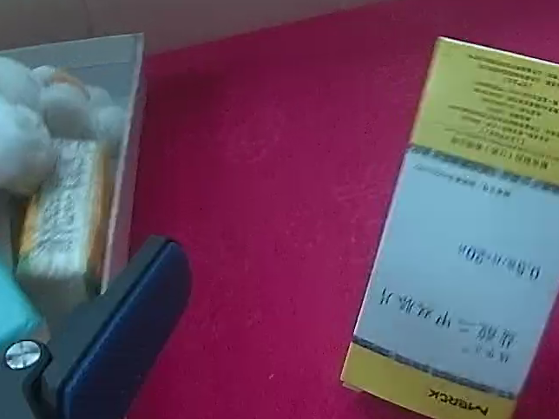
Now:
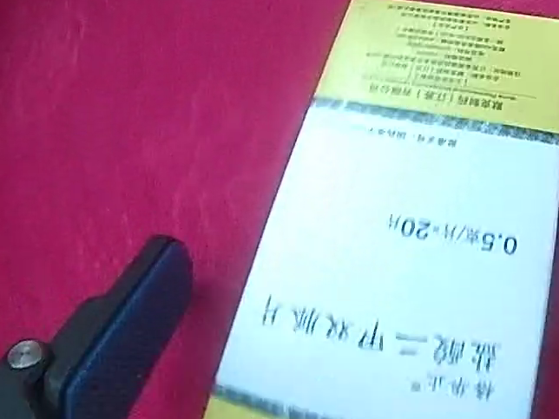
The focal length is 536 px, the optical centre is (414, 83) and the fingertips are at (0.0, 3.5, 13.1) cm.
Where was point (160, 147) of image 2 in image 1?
[343, 192]
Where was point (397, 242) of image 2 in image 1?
[462, 262]
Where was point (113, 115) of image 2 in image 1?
[312, 169]
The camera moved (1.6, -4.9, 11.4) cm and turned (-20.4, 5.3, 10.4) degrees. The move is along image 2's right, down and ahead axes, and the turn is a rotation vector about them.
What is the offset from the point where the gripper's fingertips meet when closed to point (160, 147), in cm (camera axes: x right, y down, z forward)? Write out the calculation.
Match in image 1: (343, 192)
Lens distortion: too large to triangulate
Estimated depth ≈ 13.8 cm
Right of the camera ≈ -7.1 cm
Down from the camera ≈ 1.8 cm
From the fingertips = (right, down, depth) - fingertips = (-7.1, 1.8, 13.8) - (0.0, 3.5, 13.1) = (-7.1, -1.7, 0.7) cm
Between the fingers? no
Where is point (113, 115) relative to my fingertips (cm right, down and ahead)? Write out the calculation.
Match in image 1: (312, 169)
Lens distortion: too large to triangulate
Estimated depth ≈ 14.5 cm
Right of the camera ≈ -9.2 cm
Down from the camera ≈ 1.0 cm
From the fingertips = (right, down, depth) - fingertips = (-9.2, 1.0, 14.5) - (0.0, 3.5, 13.1) = (-9.2, -2.5, 1.4) cm
Between the fingers? no
